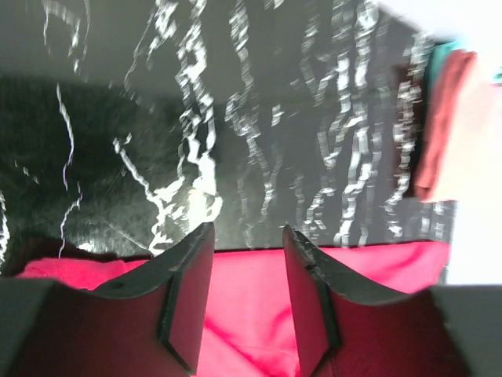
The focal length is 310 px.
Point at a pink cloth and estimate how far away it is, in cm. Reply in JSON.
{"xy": [456, 164], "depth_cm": 45.0}
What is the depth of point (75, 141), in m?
0.17
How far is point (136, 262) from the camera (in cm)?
19.8
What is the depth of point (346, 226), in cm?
35.5
